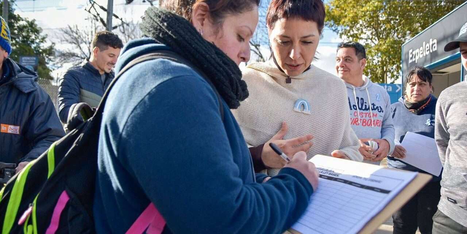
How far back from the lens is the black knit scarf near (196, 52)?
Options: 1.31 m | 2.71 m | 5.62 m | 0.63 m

1.31 m

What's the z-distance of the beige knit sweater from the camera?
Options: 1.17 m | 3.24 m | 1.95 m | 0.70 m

1.95 m

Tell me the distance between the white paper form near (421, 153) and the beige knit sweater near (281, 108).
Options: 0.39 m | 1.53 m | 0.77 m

1.53 m

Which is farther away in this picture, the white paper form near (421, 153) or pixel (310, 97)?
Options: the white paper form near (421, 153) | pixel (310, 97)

the white paper form near (421, 153)

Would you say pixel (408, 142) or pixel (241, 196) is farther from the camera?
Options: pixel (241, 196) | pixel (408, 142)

pixel (408, 142)

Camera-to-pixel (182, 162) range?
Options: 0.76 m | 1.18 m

1.18 m

